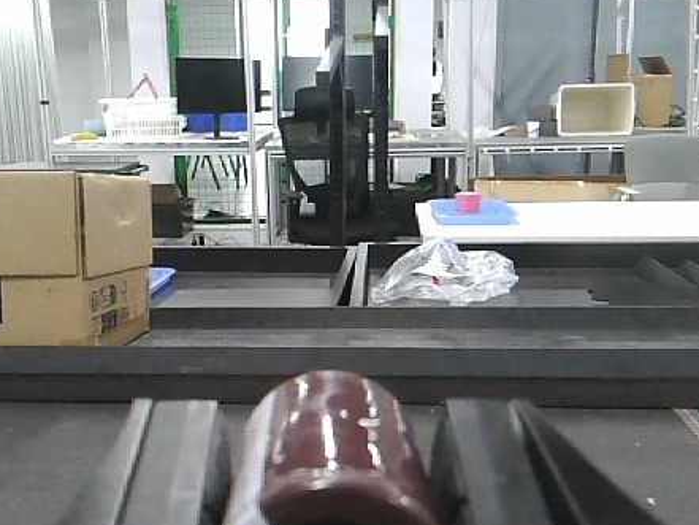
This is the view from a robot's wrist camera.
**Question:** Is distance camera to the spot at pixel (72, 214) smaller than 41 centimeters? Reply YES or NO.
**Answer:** NO

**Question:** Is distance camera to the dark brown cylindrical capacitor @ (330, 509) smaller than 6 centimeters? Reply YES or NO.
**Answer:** NO

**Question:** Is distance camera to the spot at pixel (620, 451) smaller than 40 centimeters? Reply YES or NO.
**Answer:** NO

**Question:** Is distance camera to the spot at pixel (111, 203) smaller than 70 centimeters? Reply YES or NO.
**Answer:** NO

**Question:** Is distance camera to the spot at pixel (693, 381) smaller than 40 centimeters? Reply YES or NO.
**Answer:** NO

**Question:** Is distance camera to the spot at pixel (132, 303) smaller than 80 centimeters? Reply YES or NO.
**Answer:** NO

